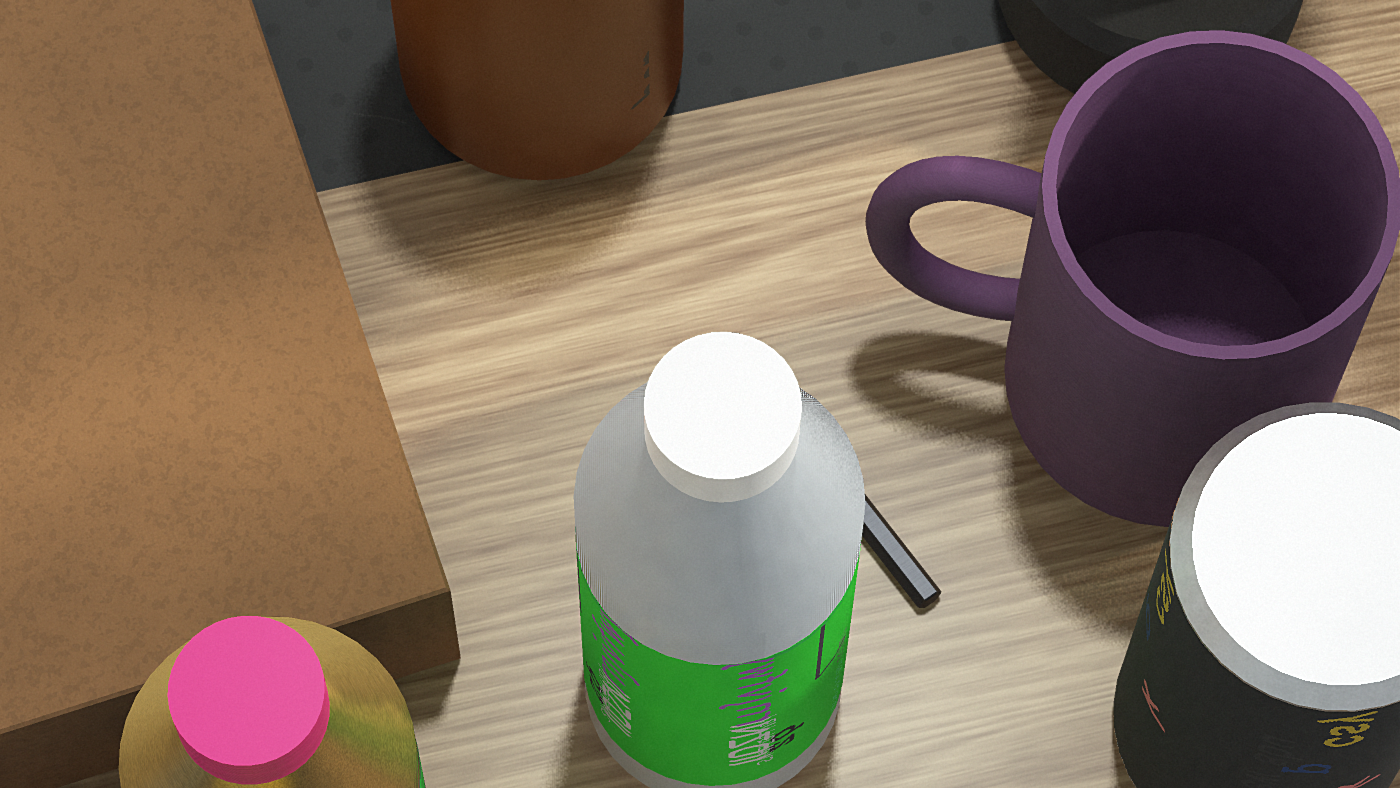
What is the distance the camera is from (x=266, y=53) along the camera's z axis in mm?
952

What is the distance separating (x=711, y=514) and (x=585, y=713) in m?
0.155

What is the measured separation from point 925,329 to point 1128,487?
0.068m

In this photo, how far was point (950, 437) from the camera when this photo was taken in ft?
3.190

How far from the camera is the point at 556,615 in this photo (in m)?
0.955

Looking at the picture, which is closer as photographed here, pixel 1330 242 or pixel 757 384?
pixel 757 384

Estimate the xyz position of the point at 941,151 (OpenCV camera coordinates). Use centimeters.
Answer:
(5.8, -5.8, 99.9)

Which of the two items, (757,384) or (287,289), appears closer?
(757,384)

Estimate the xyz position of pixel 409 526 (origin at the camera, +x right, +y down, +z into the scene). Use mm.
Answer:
(-64, 29, 910)

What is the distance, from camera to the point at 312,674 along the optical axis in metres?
0.793

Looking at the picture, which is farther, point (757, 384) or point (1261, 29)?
point (1261, 29)

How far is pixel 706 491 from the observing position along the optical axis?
2.591ft

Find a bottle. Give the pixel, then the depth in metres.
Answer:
(717, 569), 0.813 metres

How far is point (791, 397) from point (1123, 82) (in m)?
0.149

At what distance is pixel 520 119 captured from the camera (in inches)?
37.70

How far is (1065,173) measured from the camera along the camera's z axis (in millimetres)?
917

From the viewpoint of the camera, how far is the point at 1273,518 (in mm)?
836

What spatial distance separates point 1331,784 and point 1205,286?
0.152 metres
